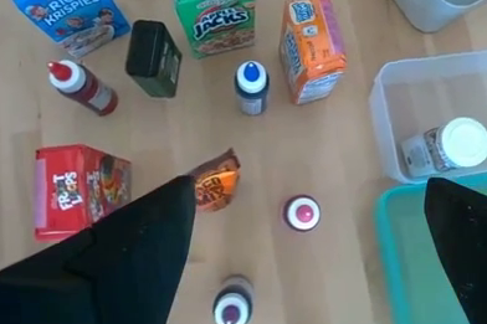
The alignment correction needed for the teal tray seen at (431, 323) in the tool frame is 15 cm to the right and 29 cm down.
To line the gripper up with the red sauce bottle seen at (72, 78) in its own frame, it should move 20 cm to the left and 3 cm down.
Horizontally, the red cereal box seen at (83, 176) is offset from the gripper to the left.
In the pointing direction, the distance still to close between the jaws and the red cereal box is 19 cm.
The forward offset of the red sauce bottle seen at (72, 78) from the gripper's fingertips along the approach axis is 26 cm.
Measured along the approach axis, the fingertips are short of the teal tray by 23 cm.
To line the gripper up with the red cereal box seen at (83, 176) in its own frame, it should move 17 cm to the left and 10 cm down.
